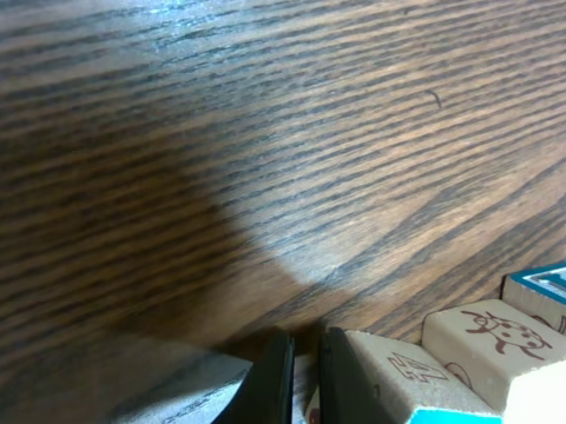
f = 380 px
- the surface at column 559, row 30 depth (from camera): 10.0 cm
- distance the surface at column 559, row 30 to the surface at column 497, row 174: 4.2 cm
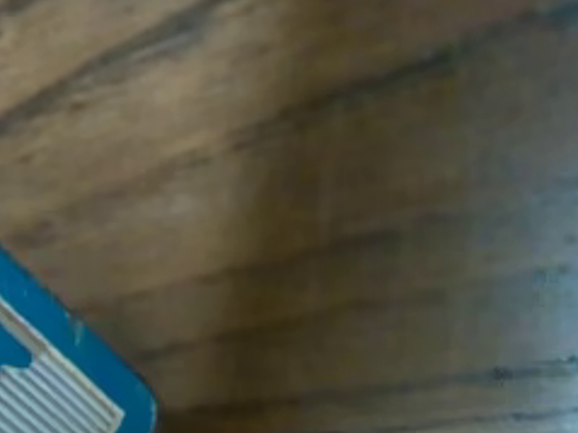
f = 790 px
- the surface at column 245, row 337 depth (from camera): 6.3 cm
- distance the surface at column 126, row 250 to the surface at column 197, row 54: 1.9 cm
